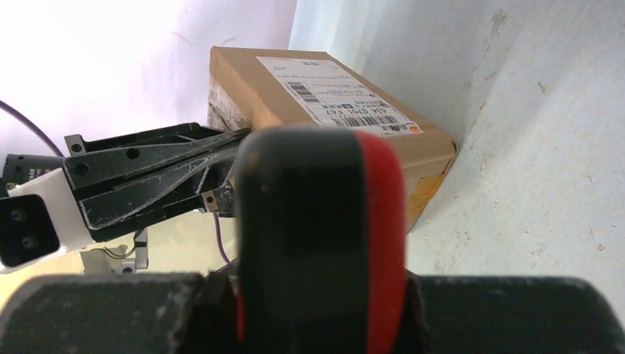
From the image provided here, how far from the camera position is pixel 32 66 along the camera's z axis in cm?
61.0

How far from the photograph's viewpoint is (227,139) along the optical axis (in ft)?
0.698

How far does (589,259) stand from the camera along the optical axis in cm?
14.5

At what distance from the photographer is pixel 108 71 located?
64.9 centimetres

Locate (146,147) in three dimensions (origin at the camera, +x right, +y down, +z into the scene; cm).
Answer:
(-11.1, -2.0, 20.6)

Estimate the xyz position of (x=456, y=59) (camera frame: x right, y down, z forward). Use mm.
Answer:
(101, -85, 226)

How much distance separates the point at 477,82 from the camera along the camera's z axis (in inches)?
8.18

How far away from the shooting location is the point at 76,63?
2.054ft

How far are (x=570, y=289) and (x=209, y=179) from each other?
21.2 centimetres

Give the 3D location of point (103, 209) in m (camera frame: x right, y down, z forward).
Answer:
(-0.137, 0.020, 0.203)

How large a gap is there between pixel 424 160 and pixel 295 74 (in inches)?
4.61

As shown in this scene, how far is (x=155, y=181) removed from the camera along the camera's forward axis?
0.206 metres

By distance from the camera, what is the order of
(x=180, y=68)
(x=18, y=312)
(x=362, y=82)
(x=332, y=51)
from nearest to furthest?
1. (x=18, y=312)
2. (x=362, y=82)
3. (x=332, y=51)
4. (x=180, y=68)

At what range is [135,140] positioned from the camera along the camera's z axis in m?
0.220

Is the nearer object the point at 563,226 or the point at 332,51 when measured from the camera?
the point at 563,226

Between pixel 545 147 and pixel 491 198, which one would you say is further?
pixel 491 198

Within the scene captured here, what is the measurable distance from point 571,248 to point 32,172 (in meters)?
0.374

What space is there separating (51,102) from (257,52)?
2.081 feet

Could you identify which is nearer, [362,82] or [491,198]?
[491,198]

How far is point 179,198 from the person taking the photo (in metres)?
0.226

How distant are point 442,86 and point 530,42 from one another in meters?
0.068

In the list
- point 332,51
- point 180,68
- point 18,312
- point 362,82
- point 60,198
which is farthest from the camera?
point 180,68

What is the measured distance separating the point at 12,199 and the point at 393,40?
317 millimetres
